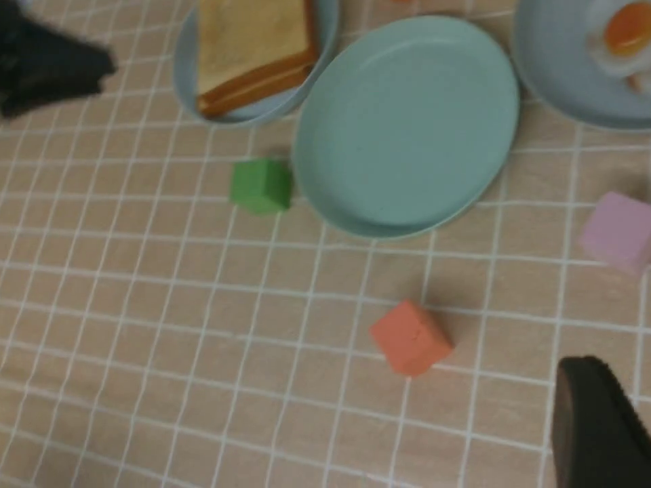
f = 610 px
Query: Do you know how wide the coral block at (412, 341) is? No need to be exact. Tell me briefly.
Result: Roughly 4cm.
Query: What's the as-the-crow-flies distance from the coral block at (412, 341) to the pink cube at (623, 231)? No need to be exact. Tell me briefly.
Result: Straight line: 14cm.
